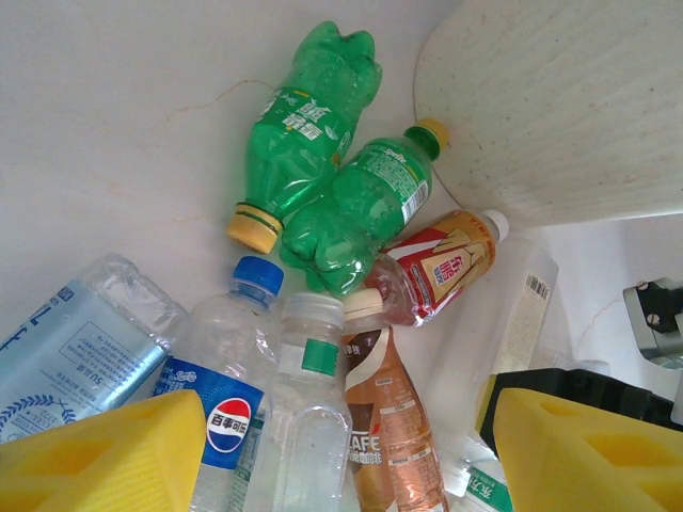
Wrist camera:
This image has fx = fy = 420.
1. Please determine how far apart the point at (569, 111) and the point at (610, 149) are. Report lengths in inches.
It comes to 1.3 in.
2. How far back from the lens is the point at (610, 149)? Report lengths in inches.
Roughly 10.0 in.
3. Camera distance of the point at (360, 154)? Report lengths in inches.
I'd say 11.4 in.
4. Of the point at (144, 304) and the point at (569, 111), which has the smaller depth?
The point at (144, 304) sits closer.
